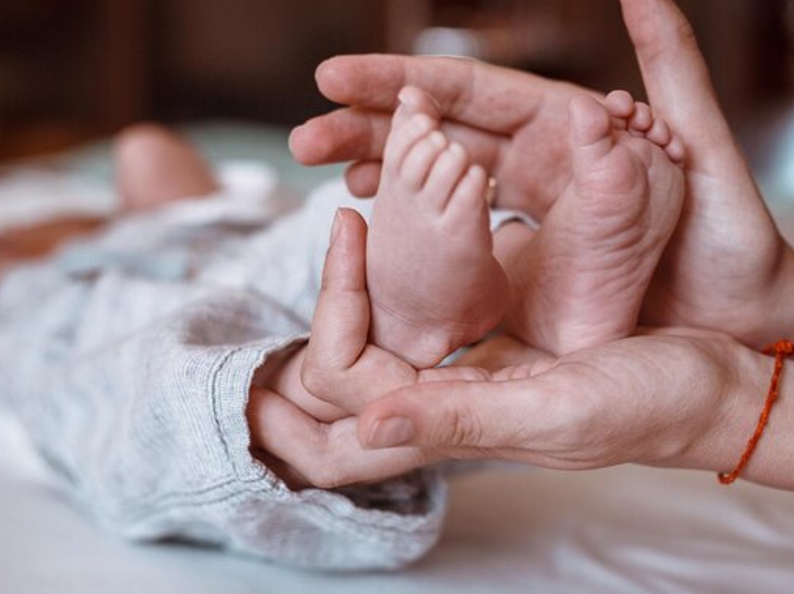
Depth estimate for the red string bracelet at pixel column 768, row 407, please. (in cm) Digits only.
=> 49.9
